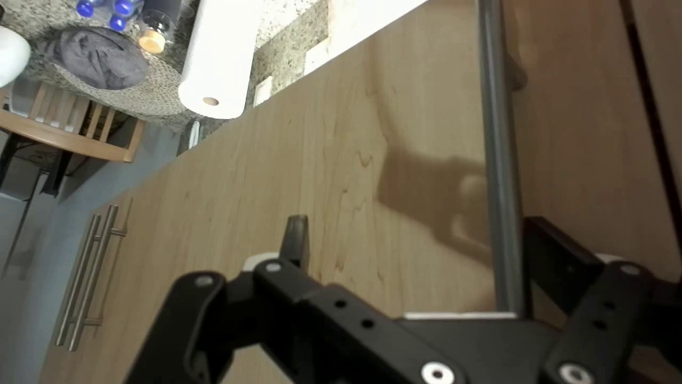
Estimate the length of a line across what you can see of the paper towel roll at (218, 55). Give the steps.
Real size ≈ 15.3 cm
Opposite edges: (188, 50), (251, 61)
Apparent size = √((251 − 188)² + (61 − 50)²) = 64 px
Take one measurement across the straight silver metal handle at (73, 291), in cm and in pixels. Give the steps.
Real size ≈ 20.7 cm
Opposite edges: (58, 345), (96, 215)
Apparent size = √((96 − 58)² + (345 − 215)²) = 135 px
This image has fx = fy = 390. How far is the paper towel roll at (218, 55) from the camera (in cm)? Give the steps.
Distance from the camera = focal length × real size ÷ apparent size = 390 × 15.3 ÷ 64 = 93.2 cm
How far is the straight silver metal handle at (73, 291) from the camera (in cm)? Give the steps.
Distance from the camera = focal length × real size ÷ apparent size = 390 × 20.7 ÷ 135 = 59.8 cm
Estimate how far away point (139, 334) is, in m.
0.44
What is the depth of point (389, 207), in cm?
22.6
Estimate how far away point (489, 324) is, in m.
0.10
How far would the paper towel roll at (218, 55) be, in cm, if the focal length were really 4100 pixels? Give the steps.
Distance from the camera = focal length × real size ÷ apparent size = 4100 × 15.3 ÷ 64 = 980.2 cm
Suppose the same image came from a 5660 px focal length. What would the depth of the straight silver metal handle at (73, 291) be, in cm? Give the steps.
Distance from the camera = focal length × real size ÷ apparent size = 5660 × 20.7 ÷ 135 = 867.9 cm
